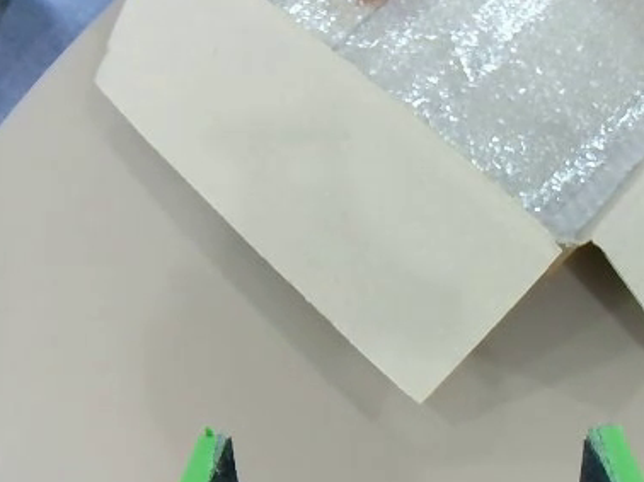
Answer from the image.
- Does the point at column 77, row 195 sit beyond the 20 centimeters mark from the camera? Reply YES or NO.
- YES
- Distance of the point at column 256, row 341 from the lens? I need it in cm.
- Close to 41.3 centimeters.
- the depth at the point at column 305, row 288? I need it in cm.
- I'd estimate 36.3 centimeters.
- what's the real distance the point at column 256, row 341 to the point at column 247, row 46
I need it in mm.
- My estimate is 192 millimeters.
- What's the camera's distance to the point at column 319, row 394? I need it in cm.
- I'd say 39.9 centimeters.
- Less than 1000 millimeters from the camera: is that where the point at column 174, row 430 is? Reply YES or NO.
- YES
